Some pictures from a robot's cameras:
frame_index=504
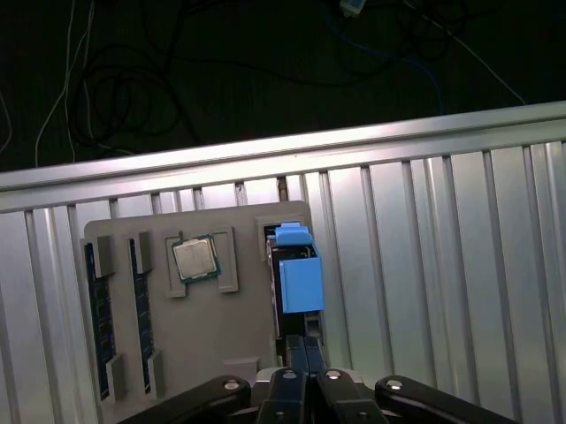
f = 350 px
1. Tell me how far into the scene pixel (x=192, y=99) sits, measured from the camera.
1.117 m
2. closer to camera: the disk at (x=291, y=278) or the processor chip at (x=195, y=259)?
the disk
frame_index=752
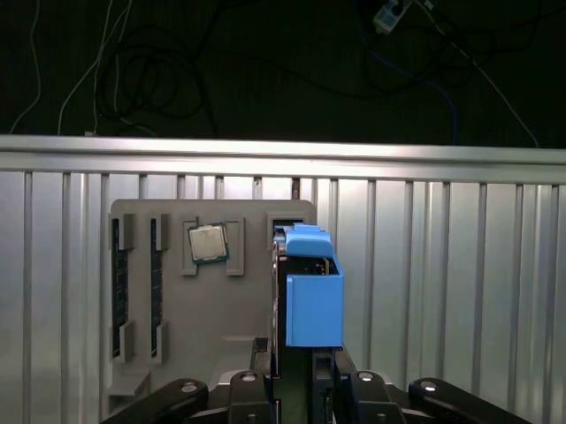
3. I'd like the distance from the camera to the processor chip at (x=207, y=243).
0.343 m
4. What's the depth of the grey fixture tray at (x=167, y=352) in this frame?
0.356 m
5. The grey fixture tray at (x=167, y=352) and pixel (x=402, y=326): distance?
0.246 m
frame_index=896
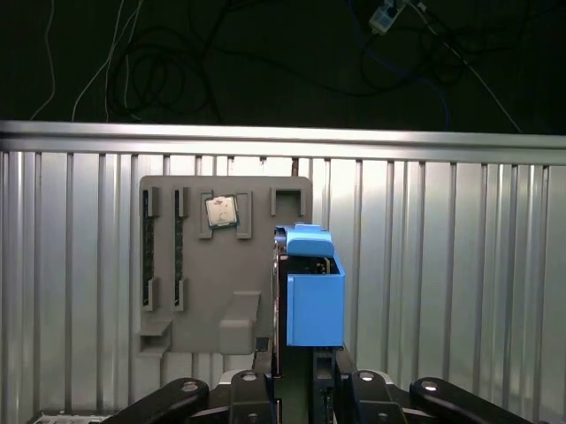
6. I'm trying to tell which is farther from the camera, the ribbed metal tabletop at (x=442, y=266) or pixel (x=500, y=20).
pixel (x=500, y=20)
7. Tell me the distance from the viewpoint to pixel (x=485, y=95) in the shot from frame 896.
1.257 m
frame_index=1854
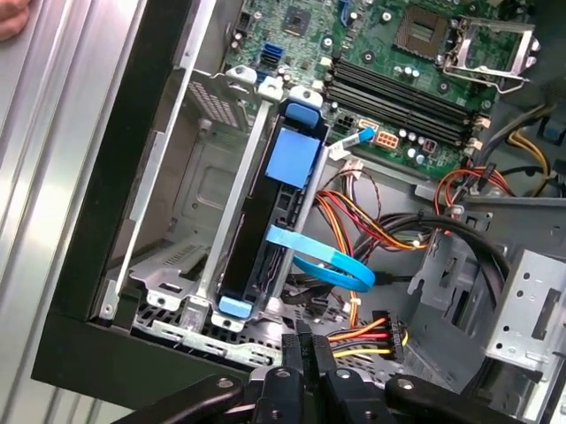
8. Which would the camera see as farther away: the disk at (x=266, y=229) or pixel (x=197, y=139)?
pixel (x=197, y=139)
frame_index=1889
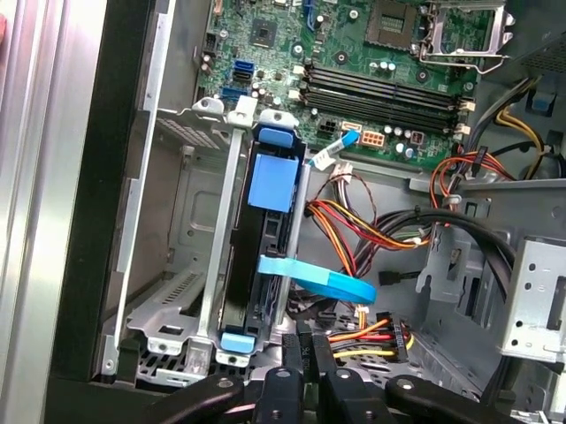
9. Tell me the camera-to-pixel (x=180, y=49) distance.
0.247 m
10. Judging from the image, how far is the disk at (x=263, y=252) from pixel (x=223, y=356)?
0.057 m
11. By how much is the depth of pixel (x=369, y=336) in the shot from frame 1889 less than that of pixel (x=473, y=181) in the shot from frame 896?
0.271 m
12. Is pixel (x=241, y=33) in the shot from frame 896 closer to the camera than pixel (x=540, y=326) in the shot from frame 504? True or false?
false
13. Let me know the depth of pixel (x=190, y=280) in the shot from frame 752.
0.355 m
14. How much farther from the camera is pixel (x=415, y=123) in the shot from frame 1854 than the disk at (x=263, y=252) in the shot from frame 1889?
0.136 m
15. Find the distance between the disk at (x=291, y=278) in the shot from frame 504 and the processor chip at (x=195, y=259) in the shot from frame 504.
0.160 m
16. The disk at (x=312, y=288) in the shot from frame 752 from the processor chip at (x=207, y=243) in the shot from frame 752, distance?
0.241 m
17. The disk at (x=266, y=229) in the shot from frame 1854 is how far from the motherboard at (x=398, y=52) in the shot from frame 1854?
0.236 m
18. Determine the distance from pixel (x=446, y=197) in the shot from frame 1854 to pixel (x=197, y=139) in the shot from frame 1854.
0.233 m
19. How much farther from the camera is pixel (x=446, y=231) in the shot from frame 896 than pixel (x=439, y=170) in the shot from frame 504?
0.107 m
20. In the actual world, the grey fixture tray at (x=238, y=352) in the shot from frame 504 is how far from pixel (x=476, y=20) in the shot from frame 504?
1.309 m
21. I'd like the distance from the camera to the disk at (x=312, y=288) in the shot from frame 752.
0.117 m
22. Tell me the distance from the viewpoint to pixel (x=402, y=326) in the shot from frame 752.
0.371 m
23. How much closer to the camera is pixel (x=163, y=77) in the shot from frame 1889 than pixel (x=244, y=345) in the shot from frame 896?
0.129 m
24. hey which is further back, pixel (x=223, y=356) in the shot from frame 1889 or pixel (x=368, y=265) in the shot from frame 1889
pixel (x=368, y=265) in the shot from frame 1889
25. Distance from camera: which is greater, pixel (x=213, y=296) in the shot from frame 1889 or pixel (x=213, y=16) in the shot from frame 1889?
pixel (x=213, y=16) in the shot from frame 1889
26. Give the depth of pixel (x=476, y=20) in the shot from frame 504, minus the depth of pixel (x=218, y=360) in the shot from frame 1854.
0.961 m
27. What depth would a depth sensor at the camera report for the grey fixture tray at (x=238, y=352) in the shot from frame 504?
0.324 m
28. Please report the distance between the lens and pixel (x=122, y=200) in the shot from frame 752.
0.354 m
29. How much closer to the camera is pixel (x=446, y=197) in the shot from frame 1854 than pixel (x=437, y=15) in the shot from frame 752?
0.862 m
